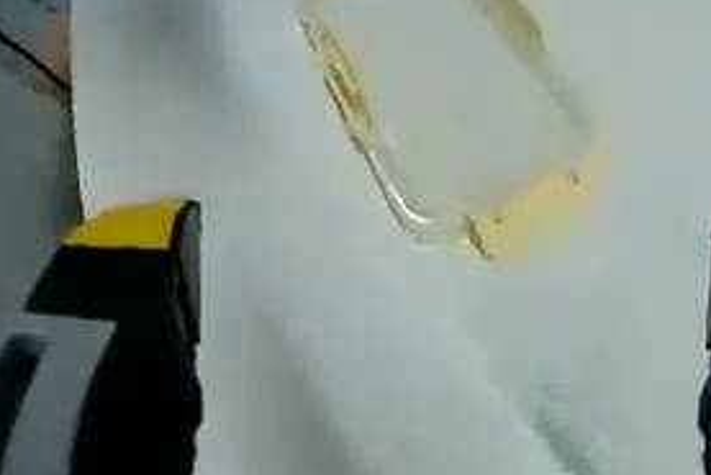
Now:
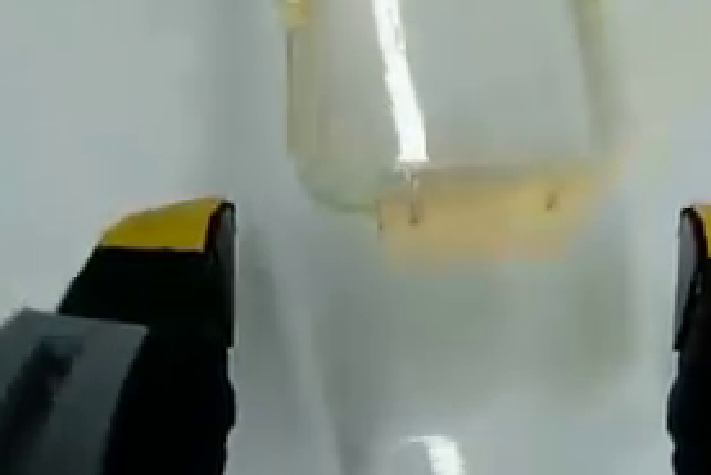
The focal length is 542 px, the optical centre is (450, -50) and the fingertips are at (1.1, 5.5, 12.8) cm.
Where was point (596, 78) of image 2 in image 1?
[571, 106]
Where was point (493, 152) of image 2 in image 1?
[524, 166]
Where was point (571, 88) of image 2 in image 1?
[554, 113]
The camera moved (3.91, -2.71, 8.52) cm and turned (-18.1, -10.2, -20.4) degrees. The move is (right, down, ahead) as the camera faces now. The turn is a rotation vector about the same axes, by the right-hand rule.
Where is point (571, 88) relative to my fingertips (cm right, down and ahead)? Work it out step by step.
In image 1: (554, 113)
Lens distortion: small
Corrected for the turn = (554, 113) rotated by (18.1, 10.2, 20.4) degrees = (615, -14)
Disparity in y = -14 - 88 = -102 px
Pixels from centre = -14 - (-50) = 36 px
Depth = (focal length * move down - pixels from centre * move ahead) / disparity = (542 * (-2.71) - 36 * 8.52) / (-102) = (-1468.82 - 306.72) / (-102) = -1775.54 / (-102) = 17.4 cm
Right of the camera: about 4.0 cm
Down from the camera: about 4.6 cm
From the fingertips = (right, down, depth) - fingertips = (4.0, 4.6, 17.4) - (1.1, 5.5, 12.8) = (2.9, -0.9, 4.6) cm
Between the fingers? no
